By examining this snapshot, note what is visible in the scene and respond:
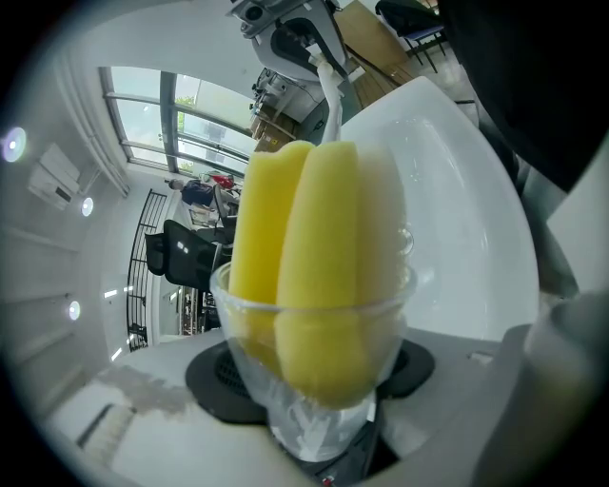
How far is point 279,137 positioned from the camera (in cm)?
176.9

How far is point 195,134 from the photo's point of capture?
7.243 ft

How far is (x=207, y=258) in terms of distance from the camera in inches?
31.24

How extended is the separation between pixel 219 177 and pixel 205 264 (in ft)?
11.935

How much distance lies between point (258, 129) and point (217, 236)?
1733mm

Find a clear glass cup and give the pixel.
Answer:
(315, 379)

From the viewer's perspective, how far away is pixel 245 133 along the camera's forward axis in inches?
95.20

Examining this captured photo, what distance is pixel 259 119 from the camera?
63.08 inches

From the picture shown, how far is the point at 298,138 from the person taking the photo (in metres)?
1.801

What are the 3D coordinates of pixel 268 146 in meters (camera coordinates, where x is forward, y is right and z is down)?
(1.855, -0.609, -1.533)

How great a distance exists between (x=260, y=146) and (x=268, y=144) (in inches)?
6.40

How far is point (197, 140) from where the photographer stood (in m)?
2.360

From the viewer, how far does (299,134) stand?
181.8 cm

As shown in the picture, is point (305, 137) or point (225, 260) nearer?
point (225, 260)

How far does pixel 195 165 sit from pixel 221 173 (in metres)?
0.828

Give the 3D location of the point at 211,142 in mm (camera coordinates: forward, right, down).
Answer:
(2501, -2270, -2480)
